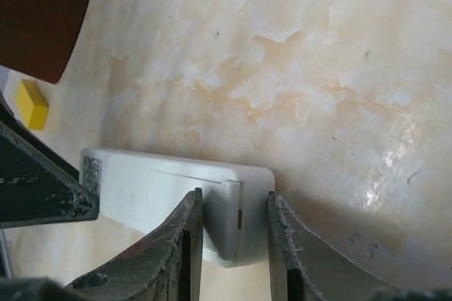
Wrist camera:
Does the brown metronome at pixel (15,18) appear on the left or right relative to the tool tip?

From what I can see, left.

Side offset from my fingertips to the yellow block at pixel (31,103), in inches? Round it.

For the yellow block at pixel (31,103): 8 inches to the left.

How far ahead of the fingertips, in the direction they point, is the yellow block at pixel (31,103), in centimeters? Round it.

Around 20 centimeters forward.

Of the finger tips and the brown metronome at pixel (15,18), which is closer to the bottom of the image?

The finger tips are closer to the bottom edge than the brown metronome at pixel (15,18).

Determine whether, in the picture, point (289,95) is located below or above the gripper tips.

Point (289,95) appears above the gripper tips in the picture.

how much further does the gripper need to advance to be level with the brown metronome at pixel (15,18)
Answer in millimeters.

202 millimeters or so.

